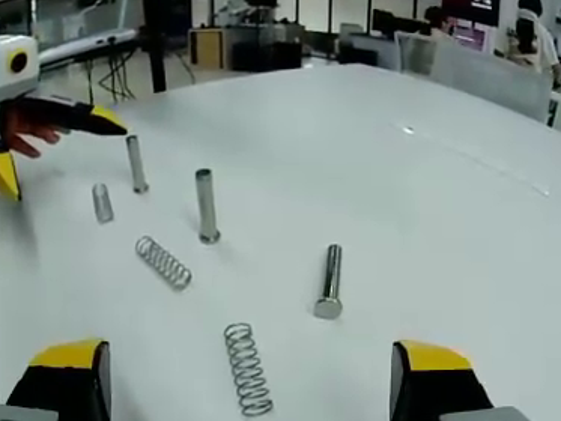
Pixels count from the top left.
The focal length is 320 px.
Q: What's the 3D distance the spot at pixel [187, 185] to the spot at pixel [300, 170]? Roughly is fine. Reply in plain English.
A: About 12 cm, straight-line.
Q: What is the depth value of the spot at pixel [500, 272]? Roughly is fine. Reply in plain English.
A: 22 cm or so.
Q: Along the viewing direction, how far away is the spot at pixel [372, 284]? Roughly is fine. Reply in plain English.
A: 21 cm from the camera.
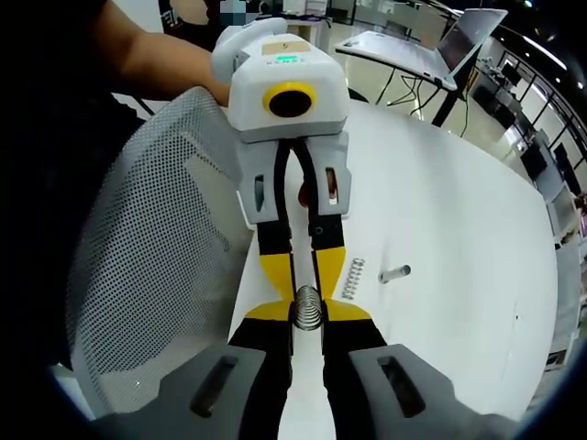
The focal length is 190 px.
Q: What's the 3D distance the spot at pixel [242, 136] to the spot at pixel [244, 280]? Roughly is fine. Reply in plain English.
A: About 17 cm, straight-line.
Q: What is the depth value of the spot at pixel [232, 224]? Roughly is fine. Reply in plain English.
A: 28 cm or so.
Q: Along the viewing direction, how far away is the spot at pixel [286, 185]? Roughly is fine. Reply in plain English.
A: 29 cm from the camera.
